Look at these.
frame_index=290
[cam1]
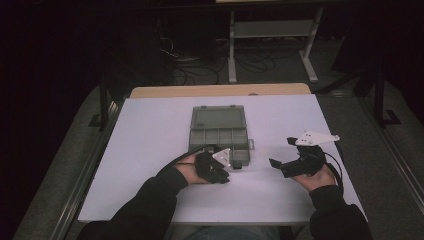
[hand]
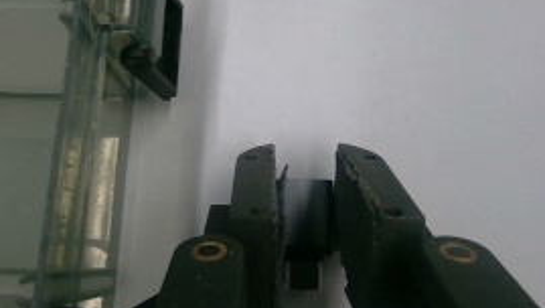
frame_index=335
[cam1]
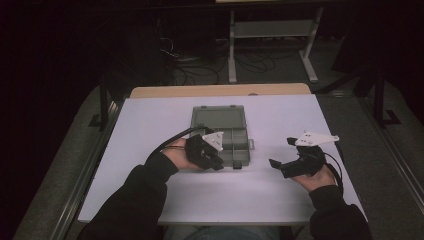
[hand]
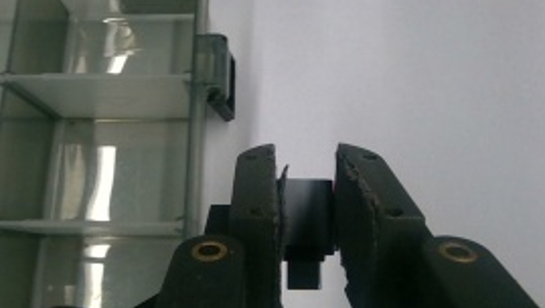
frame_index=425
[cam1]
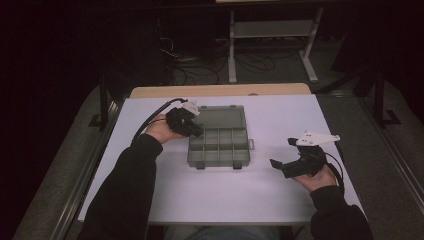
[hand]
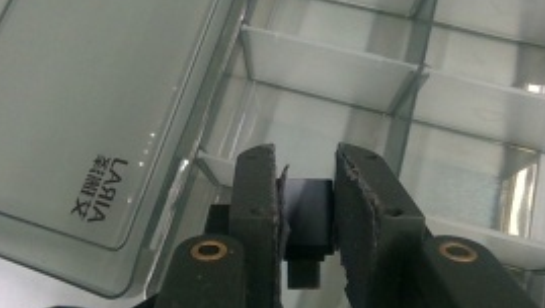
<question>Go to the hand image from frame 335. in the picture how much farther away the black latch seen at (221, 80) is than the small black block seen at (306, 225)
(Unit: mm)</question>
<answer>Roughly 71 mm.</answer>
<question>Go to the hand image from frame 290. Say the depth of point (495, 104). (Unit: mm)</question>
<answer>Estimated at 123 mm.</answer>
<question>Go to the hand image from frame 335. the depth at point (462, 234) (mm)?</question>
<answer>It's 178 mm away.</answer>
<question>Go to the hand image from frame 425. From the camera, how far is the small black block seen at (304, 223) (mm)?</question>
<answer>It's 88 mm away.</answer>
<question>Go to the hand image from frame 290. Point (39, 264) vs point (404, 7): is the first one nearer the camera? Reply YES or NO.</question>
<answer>YES</answer>
